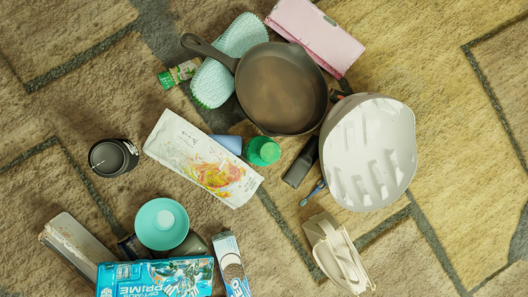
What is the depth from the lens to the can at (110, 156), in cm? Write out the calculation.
Opposite edges: (88, 158), (139, 158)
Real span parallel to the image plane ~ 11.1 cm
Apparent span = 139 - 88 = 51 px
Focal length ~ 380 px
Depth = focal length * real span / apparent span = 380 * 11.1 / 51 = 82.7 cm
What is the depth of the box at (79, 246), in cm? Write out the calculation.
Opposite edges: (38, 234), (95, 286)
Real span parallel to the image plane ~ 17.3 cm
Apparent span = sqrt((95 - 38)**2 + (286 - 234)**2) = 77 px
Depth = focal length * real span / apparent span = 380 * 17.3 / 77 = 85.4 cm
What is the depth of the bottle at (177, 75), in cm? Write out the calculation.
Opposite edges: (159, 81), (202, 61)
Real span parallel to the image plane ~ 11.1 cm
Apparent span = sqrt((202 - 159)**2 + (81 - 61)**2) = 47 px
Depth = focal length * real span / apparent span = 380 * 11.1 / 47 = 89.7 cm
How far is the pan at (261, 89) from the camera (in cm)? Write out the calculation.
Opposite edges: (189, 33), (285, 137)
Real span parallel to the image plane ~ 31.5 cm
Apparent span = sqrt((285 - 189)**2 + (137 - 33)**2) = 142 px
Depth = focal length * real span / apparent span = 380 * 31.5 / 142 = 84.3 cm
